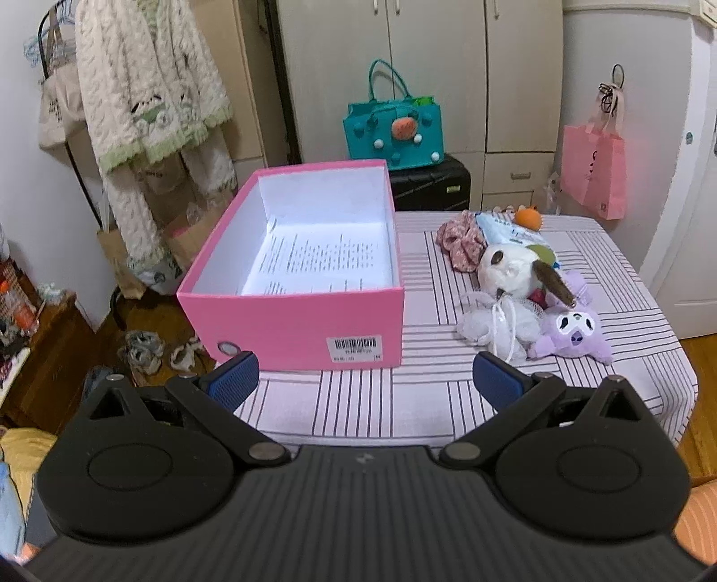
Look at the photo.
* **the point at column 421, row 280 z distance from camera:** 435 mm
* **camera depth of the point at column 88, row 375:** 726 mm
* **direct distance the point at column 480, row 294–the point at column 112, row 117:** 907 mm
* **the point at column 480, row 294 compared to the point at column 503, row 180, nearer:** The point at column 480, row 294
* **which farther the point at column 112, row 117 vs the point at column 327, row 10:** The point at column 327, row 10
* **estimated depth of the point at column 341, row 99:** 1034 mm
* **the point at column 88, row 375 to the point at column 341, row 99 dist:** 1225 mm
